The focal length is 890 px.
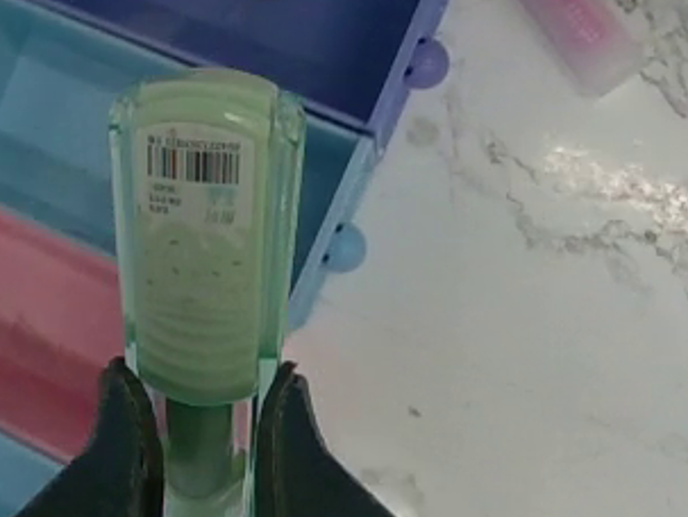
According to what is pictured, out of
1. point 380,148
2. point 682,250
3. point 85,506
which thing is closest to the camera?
point 85,506

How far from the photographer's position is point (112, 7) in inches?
14.93

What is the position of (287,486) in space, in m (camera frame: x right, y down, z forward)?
(-0.006, 0.024, 0.093)

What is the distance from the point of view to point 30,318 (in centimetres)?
38.2

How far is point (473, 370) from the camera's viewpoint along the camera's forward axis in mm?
375

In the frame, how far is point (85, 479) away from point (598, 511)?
0.32m

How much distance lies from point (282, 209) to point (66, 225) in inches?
10.66

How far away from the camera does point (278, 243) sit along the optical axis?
12.9 cm

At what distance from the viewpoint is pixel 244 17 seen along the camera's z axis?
376mm

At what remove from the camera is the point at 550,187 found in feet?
1.23

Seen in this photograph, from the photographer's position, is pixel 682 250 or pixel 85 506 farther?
pixel 682 250

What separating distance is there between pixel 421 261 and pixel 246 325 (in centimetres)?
25.1

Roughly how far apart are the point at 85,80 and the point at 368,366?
0.571ft

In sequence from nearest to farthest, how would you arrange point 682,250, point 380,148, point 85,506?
point 85,506 → point 380,148 → point 682,250

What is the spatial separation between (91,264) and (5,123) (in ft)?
0.24

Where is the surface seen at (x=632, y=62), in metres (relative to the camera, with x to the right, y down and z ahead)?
(0.112, -0.078, 0.370)

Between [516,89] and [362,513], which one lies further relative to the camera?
[516,89]

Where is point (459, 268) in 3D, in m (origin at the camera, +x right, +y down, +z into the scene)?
(0.046, 0.004, 0.375)

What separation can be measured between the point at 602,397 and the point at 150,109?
29.3 cm

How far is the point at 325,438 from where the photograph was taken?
1.240 ft

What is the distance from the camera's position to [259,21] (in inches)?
14.78

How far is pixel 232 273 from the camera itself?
0.412 ft
